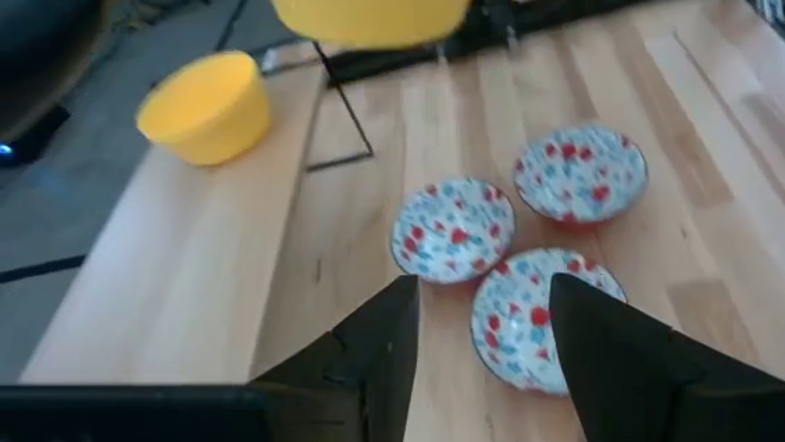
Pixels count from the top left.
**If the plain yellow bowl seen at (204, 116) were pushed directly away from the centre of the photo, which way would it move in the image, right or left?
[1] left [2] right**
[1]

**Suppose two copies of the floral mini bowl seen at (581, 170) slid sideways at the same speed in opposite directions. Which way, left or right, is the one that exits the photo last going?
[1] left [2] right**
[1]

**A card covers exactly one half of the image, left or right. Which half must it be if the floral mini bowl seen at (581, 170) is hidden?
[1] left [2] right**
[2]

